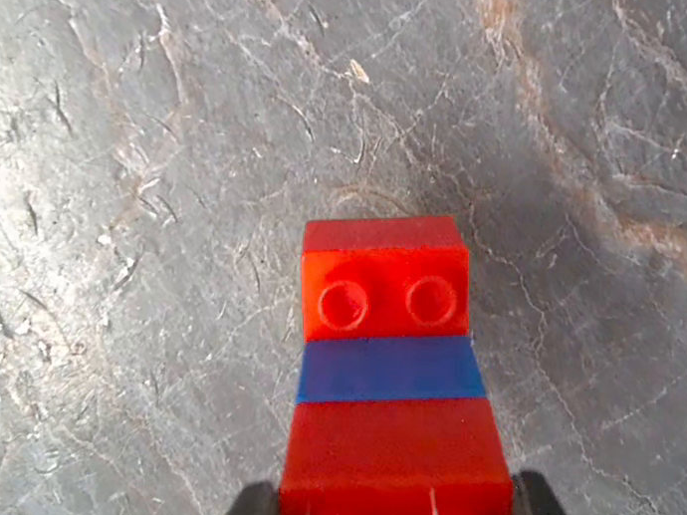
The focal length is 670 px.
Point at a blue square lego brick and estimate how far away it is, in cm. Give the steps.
Pixel: (348, 370)
Opposite edges: (301, 371), (478, 365)
Apparent size = sqrt((478 - 301)^2 + (371 - 365)^2) = 177 px
Physical size: about 3.0 cm
Depth = focal length * physical size / apparent size = 670 * 3.0 / 177 = 11.4 cm
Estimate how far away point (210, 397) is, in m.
0.190
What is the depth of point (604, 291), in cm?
19.2
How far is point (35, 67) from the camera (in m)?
0.169
